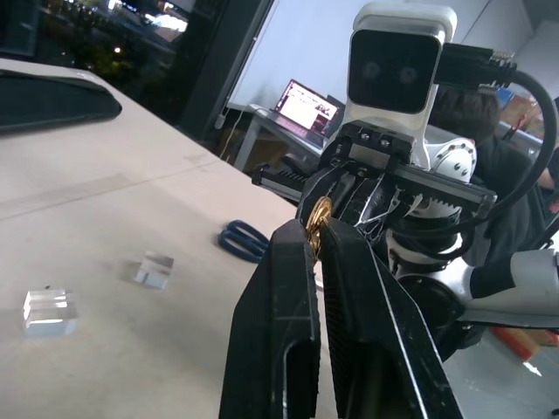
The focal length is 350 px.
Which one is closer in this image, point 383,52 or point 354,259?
point 354,259

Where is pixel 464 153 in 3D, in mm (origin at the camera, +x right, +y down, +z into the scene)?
(118, -37, 222)

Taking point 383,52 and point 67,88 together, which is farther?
point 67,88

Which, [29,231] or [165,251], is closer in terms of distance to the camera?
[29,231]

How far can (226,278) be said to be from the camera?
374mm

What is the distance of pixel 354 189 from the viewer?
0.549 ft

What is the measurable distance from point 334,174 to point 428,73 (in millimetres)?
61

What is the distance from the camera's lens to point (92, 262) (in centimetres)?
30.2

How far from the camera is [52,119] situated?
45.4cm

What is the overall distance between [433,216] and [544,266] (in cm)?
11.5

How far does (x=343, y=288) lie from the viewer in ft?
0.218

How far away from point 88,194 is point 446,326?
0.402 meters

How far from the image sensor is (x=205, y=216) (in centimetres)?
46.7

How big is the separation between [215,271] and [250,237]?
9.6 centimetres

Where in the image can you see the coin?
[319,219]

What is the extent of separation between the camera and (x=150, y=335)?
0.881 ft

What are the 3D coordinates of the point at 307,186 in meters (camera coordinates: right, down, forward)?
(0.013, -0.011, 0.164)

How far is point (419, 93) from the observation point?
15.4cm
